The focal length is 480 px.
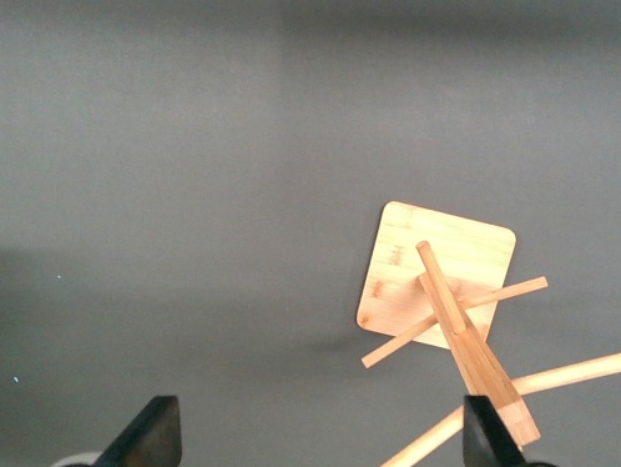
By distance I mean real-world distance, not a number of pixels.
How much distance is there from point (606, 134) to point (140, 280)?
598 millimetres

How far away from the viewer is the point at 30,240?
2.080ft

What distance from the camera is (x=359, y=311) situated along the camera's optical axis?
0.593 metres

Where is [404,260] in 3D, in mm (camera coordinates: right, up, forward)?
(114, -33, 579)

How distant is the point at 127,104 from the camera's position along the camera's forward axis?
59.8 centimetres

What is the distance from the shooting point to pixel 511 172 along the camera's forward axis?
56.3cm

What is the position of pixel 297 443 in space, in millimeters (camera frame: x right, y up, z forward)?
(-17, -279, 636)

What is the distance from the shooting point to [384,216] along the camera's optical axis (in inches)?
22.66

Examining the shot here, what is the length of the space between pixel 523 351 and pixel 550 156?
0.244 metres

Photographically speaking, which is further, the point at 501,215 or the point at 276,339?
the point at 276,339

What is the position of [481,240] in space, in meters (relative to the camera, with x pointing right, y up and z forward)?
(0.207, -0.008, 0.568)

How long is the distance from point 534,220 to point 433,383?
24.2 cm

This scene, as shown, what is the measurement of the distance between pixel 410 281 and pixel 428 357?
0.348ft

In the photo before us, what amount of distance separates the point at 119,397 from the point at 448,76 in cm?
58.4

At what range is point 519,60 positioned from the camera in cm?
54.6

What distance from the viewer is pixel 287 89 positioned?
1.892ft

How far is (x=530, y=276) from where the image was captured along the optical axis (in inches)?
22.84

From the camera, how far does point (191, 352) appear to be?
2.076 ft

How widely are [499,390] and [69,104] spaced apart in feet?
1.903

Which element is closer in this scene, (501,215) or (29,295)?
(501,215)

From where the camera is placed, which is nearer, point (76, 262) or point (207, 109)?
point (207, 109)
